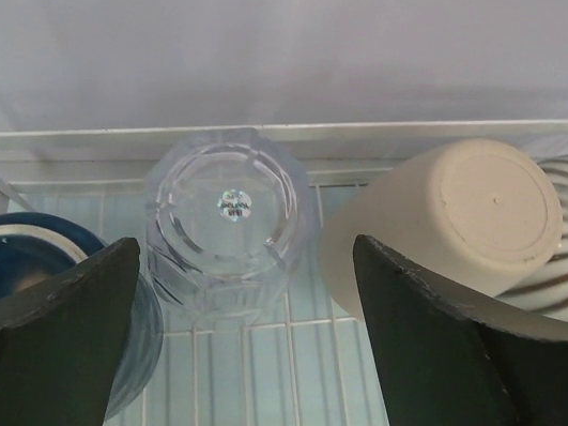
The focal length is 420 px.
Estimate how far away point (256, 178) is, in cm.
16.5
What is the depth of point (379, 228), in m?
0.178
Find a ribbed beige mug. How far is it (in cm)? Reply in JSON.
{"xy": [471, 210], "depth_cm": 14.7}
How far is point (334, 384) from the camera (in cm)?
26.0
